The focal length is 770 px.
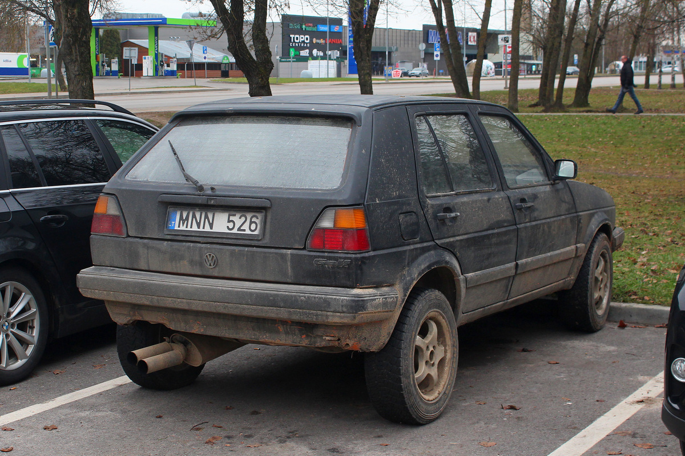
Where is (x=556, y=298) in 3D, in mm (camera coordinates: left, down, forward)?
(-1751, 582, 6305)

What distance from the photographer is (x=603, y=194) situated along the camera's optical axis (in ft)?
20.7

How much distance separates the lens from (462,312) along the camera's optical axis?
459 centimetres

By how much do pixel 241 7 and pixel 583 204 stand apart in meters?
11.0

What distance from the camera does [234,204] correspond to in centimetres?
392

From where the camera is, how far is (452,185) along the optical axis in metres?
4.54

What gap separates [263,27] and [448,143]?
11712mm

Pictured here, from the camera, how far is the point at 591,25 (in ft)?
91.6

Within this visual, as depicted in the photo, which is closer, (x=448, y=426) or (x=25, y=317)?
(x=448, y=426)

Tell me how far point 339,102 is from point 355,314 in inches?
49.2

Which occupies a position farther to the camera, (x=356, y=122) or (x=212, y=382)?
(x=212, y=382)

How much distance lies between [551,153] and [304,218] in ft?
49.6

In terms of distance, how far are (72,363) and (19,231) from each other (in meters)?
1.06

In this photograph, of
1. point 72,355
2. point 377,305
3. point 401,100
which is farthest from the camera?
point 72,355

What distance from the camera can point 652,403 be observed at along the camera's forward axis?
4.46 m

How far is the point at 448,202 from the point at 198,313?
153 centimetres

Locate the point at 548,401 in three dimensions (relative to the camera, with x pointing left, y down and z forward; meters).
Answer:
(-1.22, 1.03, 4.55)

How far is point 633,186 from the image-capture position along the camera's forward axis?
13305 millimetres

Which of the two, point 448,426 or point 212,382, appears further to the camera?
point 212,382

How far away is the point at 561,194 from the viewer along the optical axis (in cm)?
568

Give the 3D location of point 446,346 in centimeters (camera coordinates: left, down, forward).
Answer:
(-59, 68, 440)

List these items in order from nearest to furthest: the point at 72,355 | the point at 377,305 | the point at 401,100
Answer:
the point at 377,305, the point at 401,100, the point at 72,355

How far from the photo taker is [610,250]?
6.40 metres
